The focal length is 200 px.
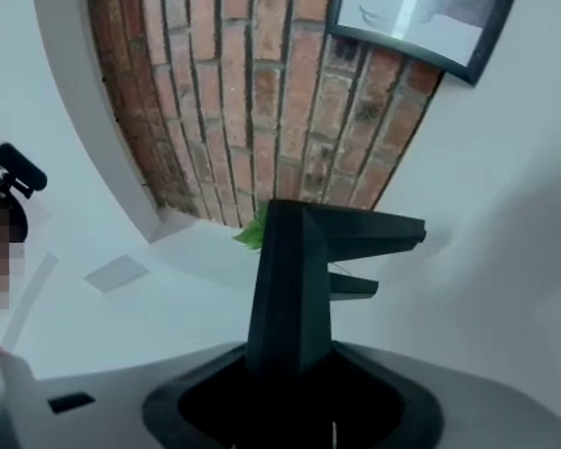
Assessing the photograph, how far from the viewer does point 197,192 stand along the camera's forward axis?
1.901ft

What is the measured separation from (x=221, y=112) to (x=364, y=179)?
31.8 centimetres

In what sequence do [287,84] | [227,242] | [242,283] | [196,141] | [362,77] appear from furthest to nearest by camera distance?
[227,242] → [242,283] → [196,141] → [287,84] → [362,77]

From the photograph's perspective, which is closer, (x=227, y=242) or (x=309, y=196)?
(x=309, y=196)

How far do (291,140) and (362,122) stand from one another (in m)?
0.134

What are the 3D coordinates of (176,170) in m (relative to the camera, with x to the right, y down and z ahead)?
(-0.299, -0.159, 0.532)

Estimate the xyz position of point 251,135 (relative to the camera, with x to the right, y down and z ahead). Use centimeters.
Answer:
(-6.0, -18.3, 38.7)

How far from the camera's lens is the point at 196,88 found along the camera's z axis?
33.8 centimetres

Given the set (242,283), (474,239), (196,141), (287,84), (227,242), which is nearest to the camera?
(474,239)

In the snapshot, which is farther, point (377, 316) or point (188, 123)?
point (188, 123)

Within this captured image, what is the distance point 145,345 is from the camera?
1.777 feet

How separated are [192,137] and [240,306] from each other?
48.3 centimetres

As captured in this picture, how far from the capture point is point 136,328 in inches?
22.63

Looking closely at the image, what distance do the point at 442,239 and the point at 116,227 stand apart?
85.5 cm

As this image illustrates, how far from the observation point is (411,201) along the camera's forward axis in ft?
0.862

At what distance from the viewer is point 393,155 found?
1.048 ft

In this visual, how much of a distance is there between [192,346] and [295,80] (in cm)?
73.7

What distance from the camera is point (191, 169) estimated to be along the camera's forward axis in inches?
20.17

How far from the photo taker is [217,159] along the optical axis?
462 mm

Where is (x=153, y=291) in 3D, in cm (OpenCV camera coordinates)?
(-48.8, 24.6, 65.5)

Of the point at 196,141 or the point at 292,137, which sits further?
the point at 196,141

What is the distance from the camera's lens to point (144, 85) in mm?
351

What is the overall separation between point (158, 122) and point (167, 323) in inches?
24.34
